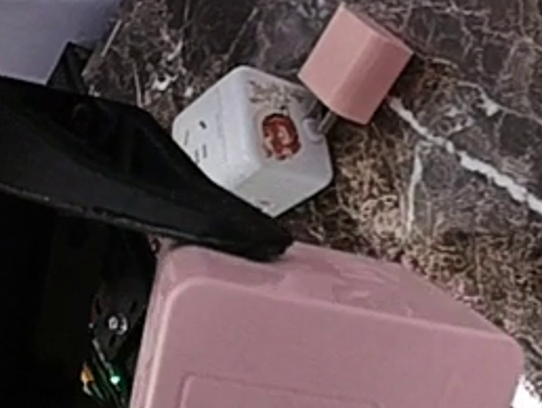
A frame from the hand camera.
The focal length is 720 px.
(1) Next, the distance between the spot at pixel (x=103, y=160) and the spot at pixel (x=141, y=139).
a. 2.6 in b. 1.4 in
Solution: b. 1.4 in
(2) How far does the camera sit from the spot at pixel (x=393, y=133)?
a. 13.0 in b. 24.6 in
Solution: a. 13.0 in
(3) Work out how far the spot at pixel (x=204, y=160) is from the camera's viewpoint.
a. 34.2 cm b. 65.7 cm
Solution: a. 34.2 cm
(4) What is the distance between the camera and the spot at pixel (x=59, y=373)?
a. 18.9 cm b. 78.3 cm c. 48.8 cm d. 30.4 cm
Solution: a. 18.9 cm
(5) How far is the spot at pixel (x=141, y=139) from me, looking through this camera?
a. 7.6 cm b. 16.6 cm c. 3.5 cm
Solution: b. 16.6 cm
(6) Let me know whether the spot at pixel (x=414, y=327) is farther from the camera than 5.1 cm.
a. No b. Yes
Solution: b. Yes
